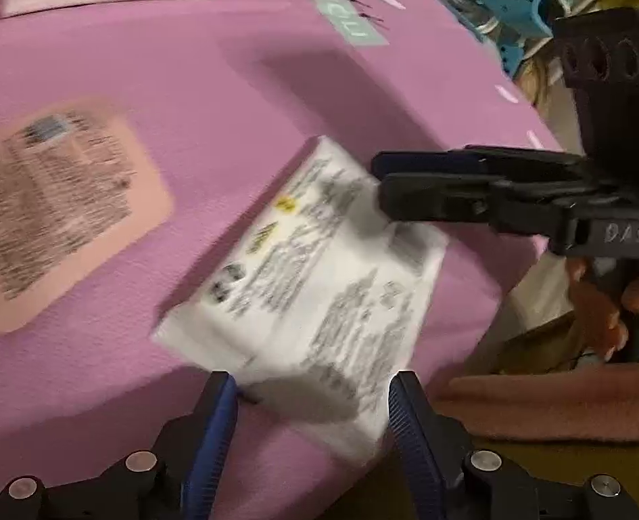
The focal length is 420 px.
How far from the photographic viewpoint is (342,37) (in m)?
0.269

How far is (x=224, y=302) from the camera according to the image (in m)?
0.127

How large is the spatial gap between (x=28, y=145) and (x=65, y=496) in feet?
0.369

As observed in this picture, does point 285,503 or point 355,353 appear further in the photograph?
point 355,353

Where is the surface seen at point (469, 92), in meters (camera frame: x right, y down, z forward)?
(0.139, -0.155, 0.345)

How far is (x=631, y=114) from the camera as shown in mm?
141

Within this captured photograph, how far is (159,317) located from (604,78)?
214mm

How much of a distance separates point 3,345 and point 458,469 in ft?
0.403

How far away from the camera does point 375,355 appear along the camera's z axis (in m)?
0.152

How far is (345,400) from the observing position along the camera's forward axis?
137 mm

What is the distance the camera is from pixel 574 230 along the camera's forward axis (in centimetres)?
12.5

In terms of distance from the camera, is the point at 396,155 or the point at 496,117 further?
the point at 496,117

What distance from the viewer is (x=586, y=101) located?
0.172 meters

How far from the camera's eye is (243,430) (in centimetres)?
12.2

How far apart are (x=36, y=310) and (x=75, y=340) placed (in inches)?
0.62

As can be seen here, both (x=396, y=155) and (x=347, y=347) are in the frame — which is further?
(x=396, y=155)

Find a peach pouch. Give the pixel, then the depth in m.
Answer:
[49, 204], 0.108 m

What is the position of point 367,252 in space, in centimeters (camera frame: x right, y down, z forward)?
(2.0, -0.3, 17.1)
